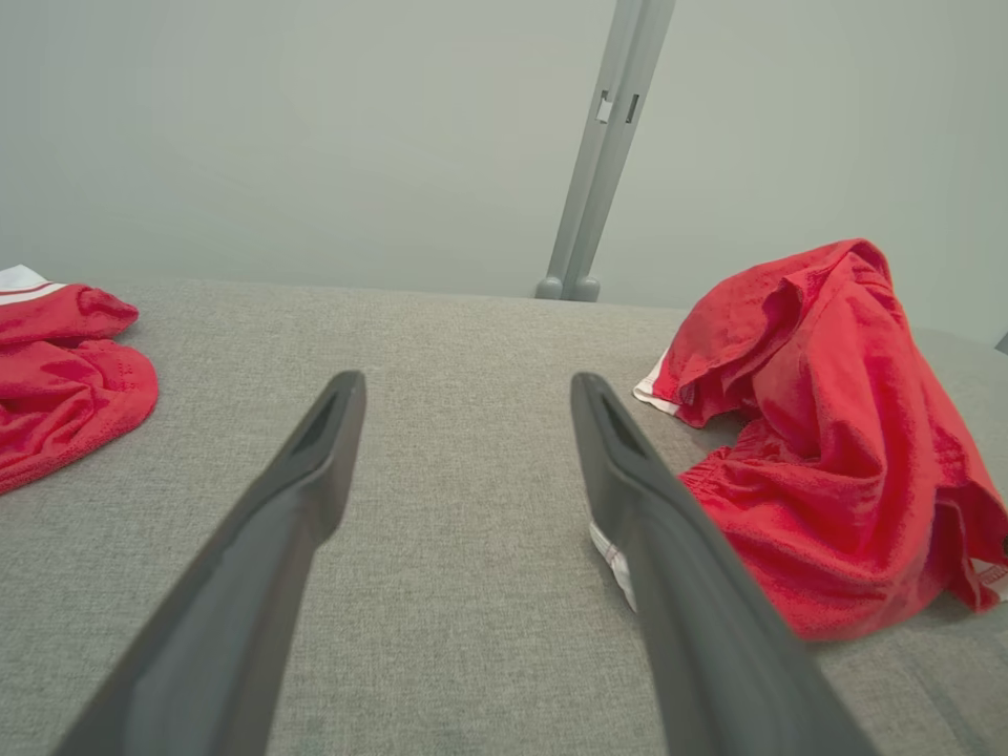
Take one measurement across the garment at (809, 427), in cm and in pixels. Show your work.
True size: about 18.3 cm
Edge pixels: (734, 276), (904, 619)
Apparent size = sqrt((904 - 734)^2 + (619 - 276)^2) = 383 px
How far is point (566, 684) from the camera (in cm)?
18.7
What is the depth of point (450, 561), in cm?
21.9
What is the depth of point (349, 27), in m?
0.531
